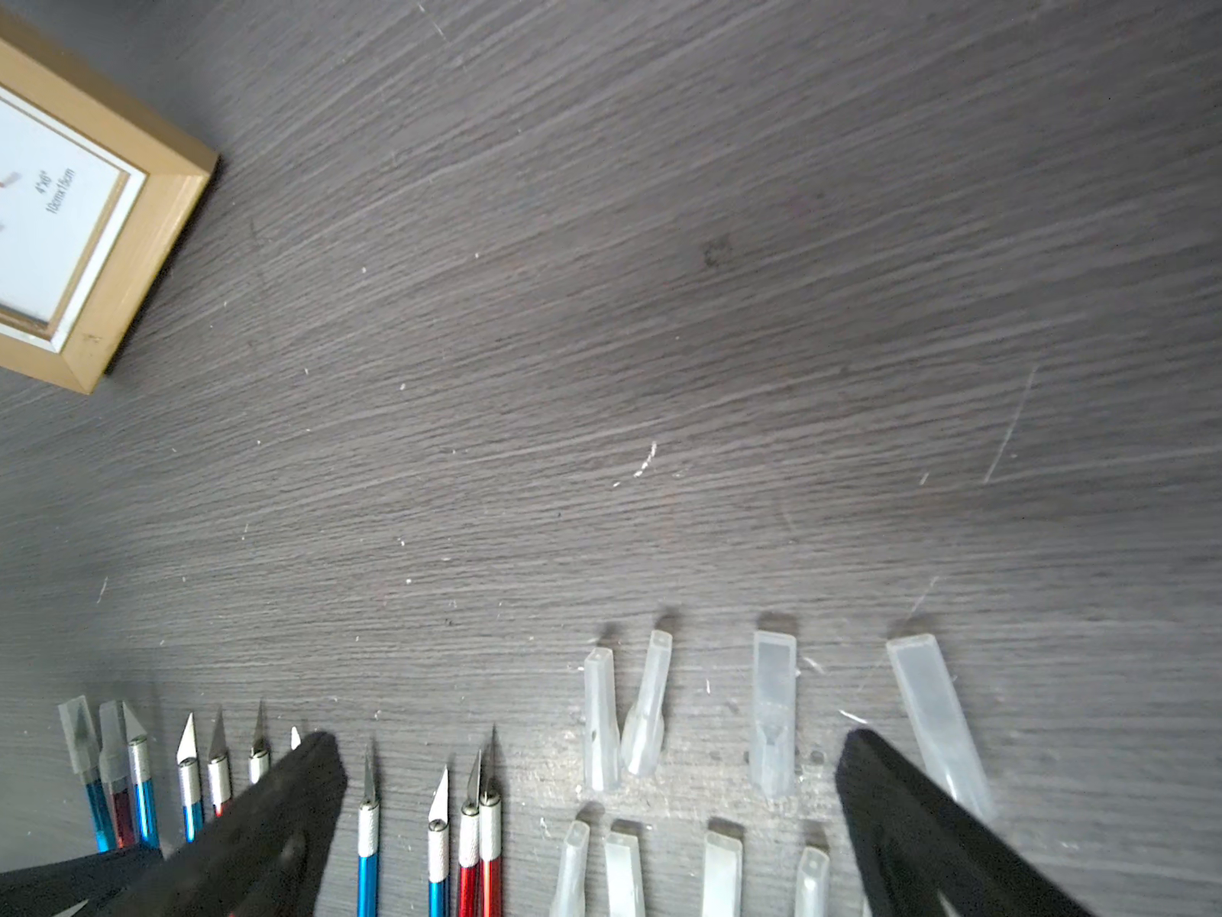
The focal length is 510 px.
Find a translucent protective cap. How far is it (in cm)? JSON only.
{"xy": [644, 717], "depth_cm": 16.7}
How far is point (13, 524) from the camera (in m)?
0.357
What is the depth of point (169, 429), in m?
0.270
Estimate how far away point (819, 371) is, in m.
0.143
